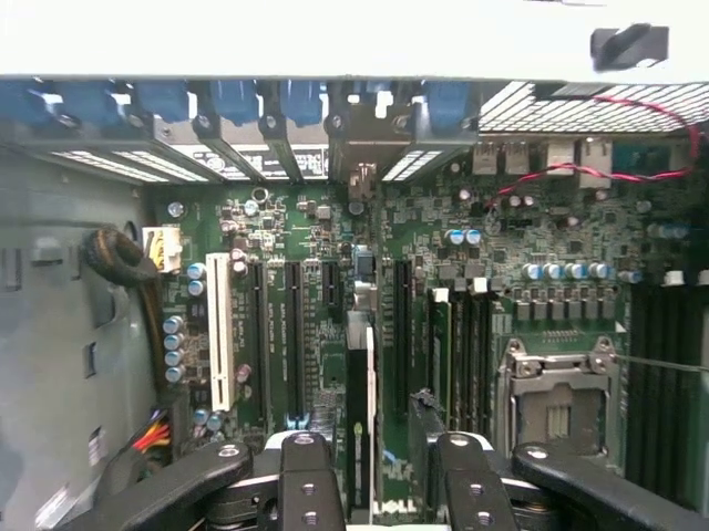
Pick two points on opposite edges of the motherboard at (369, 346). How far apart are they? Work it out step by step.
True size ≈ 27.3 cm
Endpoints: (167, 364), (632, 323)
Size in pixels = sqrt((632 - 167)^2 + (364 - 323)^2) = 467 px
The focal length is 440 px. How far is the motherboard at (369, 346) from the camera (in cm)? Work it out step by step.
Distance = focal length * true size / size in pixels = 440 * 27.3 / 467 = 25.7 cm
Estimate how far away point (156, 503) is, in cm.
7.8
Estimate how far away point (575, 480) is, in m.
0.09
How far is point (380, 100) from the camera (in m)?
0.13
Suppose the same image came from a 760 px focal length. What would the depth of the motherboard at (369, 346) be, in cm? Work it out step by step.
Distance = focal length * true size / size in pixels = 760 * 27.3 / 467 = 44.4 cm
